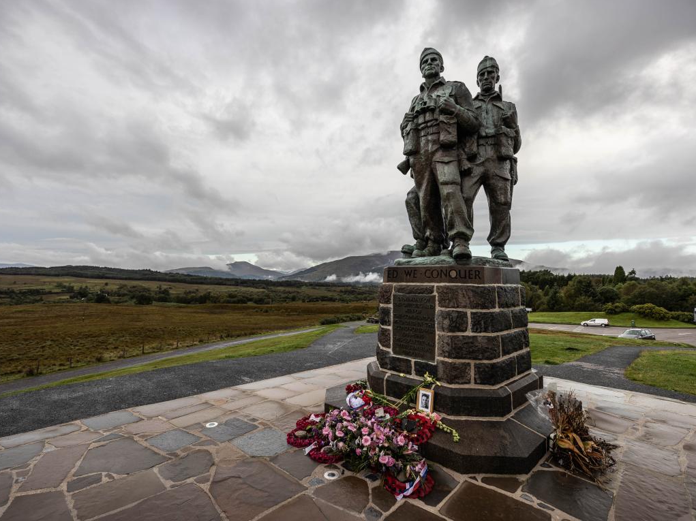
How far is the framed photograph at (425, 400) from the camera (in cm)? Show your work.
Edge pixels: (425, 388), (425, 412)
Actual size ~ 29.5 cm
Size in the image = 412 - 388 = 24 px
Focal length ~ 330 px
Depth = focal length * actual size / size in the image = 330 * 29.5 / 24 = 405.6 cm
